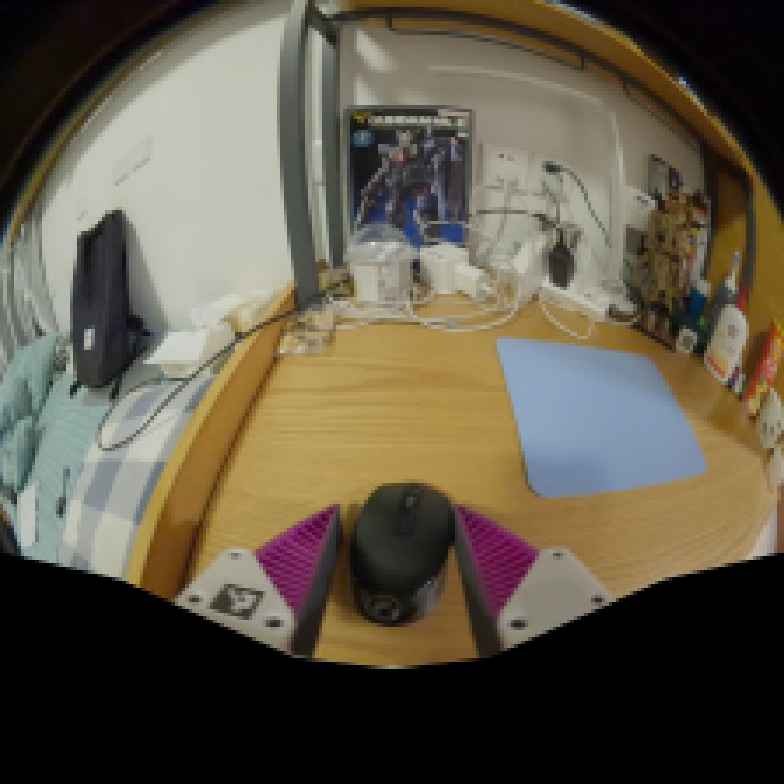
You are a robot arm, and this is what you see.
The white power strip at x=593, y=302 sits 388 millimeters from the camera.
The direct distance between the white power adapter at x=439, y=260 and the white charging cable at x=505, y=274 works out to 99 millimeters.
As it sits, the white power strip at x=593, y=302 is 42 millimeters tall.
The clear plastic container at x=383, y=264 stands 100 millimeters high.
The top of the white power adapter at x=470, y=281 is 44 millimeters above the work surface.
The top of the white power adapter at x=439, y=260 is 61 millimeters above the work surface.
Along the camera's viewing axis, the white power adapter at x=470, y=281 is 410 millimeters out.
